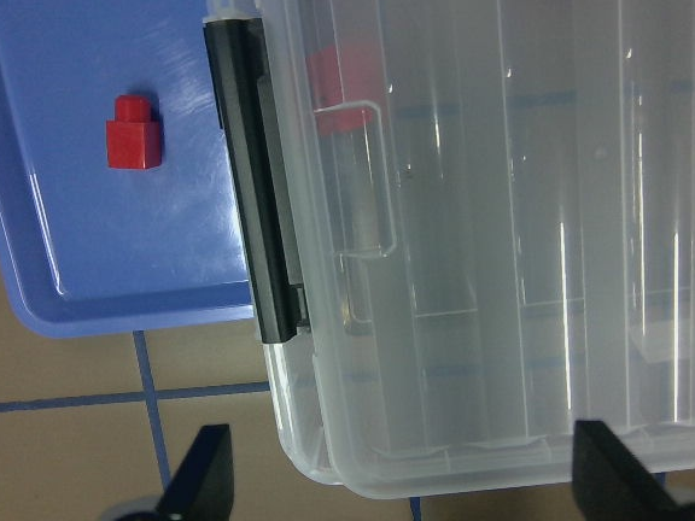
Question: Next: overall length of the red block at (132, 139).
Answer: 6.0 centimeters

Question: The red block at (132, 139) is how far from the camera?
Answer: 44.2 centimeters

